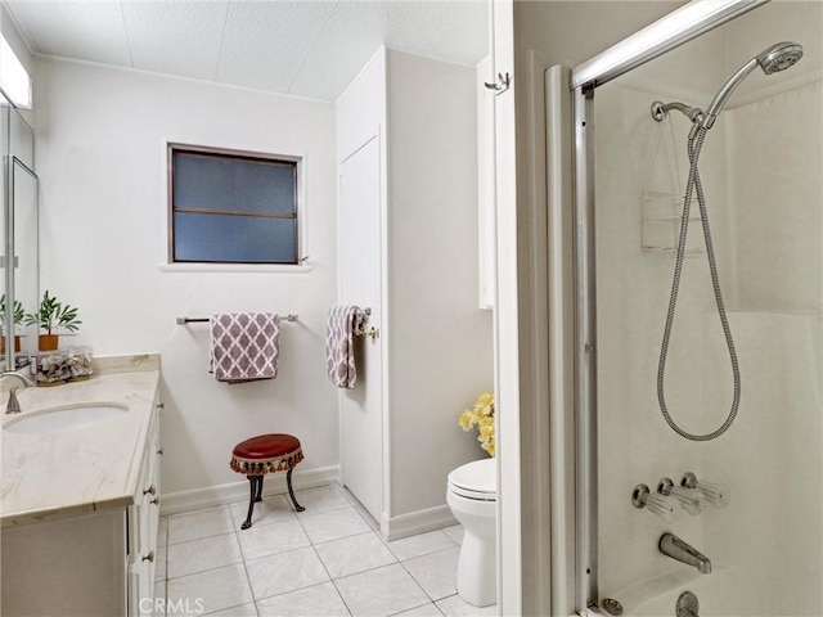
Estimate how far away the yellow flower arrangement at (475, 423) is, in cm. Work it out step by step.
Edges: (490, 392), (490, 457)
Real size ≈ 32.7 cm
Size in the image = 457 − 392 = 65 px
Focal length ≈ 480 px
Depth = focal length × real size / size in the image = 480 × 32.7 / 65 = 241.5 cm
